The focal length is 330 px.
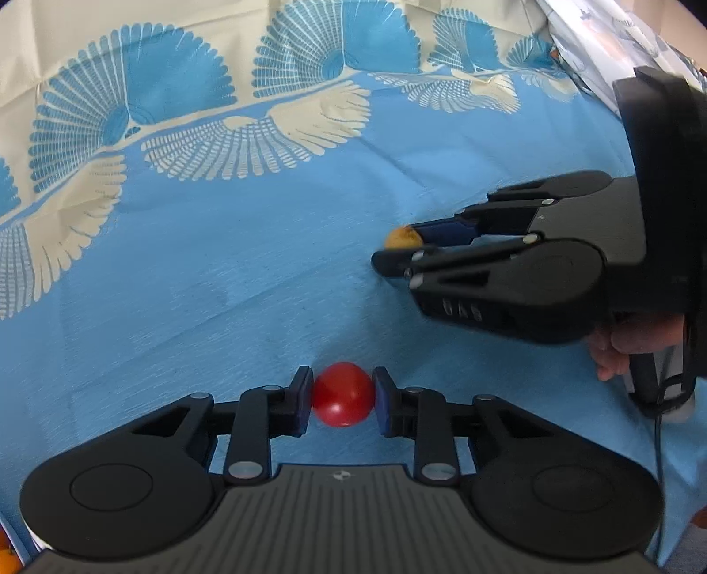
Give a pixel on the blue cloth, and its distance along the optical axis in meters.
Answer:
(221, 274), 0.203 meters

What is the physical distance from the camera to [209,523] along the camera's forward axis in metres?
0.043

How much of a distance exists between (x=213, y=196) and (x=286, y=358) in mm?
160

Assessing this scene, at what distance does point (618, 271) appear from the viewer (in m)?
0.082

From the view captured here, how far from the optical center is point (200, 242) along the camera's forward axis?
0.220 metres

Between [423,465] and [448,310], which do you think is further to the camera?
[448,310]

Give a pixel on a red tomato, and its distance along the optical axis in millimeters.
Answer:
[343,394], 132 millimeters

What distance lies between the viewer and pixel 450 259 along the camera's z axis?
5.72 inches

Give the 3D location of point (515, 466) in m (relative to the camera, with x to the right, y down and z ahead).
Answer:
(0.037, 0.037, 0.057)

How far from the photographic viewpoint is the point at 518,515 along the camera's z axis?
0.142 ft

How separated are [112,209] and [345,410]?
0.279m

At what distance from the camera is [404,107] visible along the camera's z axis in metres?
0.329

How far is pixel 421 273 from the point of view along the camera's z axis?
152mm

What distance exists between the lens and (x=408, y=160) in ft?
0.880

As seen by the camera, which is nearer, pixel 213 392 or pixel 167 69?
pixel 213 392

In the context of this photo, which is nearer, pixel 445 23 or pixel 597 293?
pixel 597 293

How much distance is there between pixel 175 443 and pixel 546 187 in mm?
205

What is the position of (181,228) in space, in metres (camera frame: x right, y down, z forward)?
(-0.126, -0.051, 0.228)

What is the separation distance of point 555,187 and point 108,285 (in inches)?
11.93
